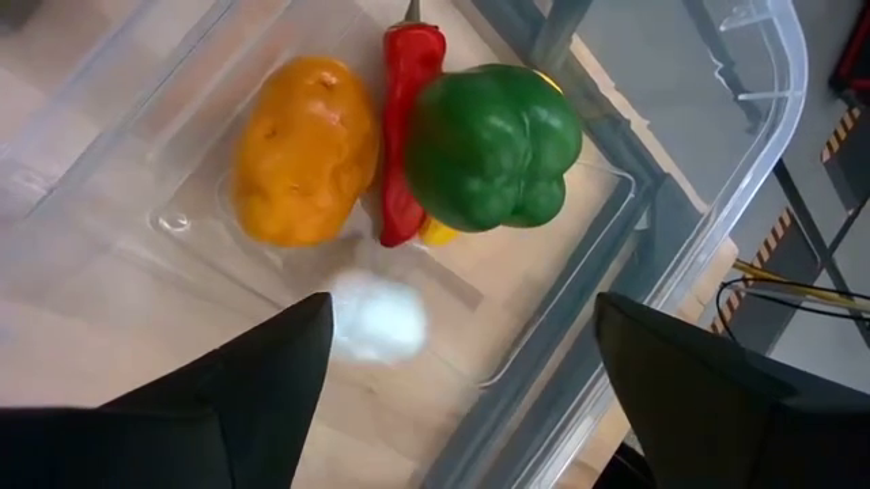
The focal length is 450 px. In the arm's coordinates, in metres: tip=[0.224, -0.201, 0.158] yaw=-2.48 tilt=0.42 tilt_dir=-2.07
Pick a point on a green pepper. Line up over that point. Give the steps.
Green pepper: pixel (494, 135)
Spot straight below the gripper: (342, 219)
Error right in the picture ≈ 0.042 m
Error up in the picture ≈ 0.046 m
Picture right, in the arm's axes = (cos(yaw), sin(yaw)) = (cos(-2.48), sin(-2.48)) = (-0.789, -0.614)
Picture up, in the arm's axes = (-sin(yaw), cos(yaw)) = (0.614, -0.789)
Move = error right × picture right + error up × picture up = 0.042 × (-0.789, -0.614) + 0.046 × (0.614, -0.789) = (-0.005, -0.062) m
Goal = tip + move = (0.224, -0.201) + (-0.005, -0.062) = (0.219, -0.263) m
Distance to move = √((-0.005)² + (-0.062)²) = 0.062 m
Lined up to begin with (within 0.02 m)? 0.062 ≥ 0.02, so no
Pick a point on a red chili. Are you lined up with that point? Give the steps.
Red chili: pixel (415, 45)
Spot straight below the gripper: (342, 219)
Error right in the picture ≈ 0.033 m
Error up in the picture ≈ 0.093 m
Picture right, in the arm's axes = (cos(yaw), sin(yaw)) = (cos(-2.48), sin(-2.48)) = (-0.789, -0.614)
Picture up, in the arm's axes = (-sin(yaw), cos(yaw)) = (0.614, -0.789)
Move = error right × picture right + error up × picture up = 0.033 × (-0.789, -0.614) + 0.093 × (0.614, -0.789) = (0.031, -0.094) m
Goal = tip + move = (0.224, -0.201) + (0.031, -0.094) = (0.255, -0.295) m
Distance to move = √(0.031² + (-0.094)²) = 0.099 m
Lined up (within 0.02 m)? 0.099 ≥ 0.02, so no
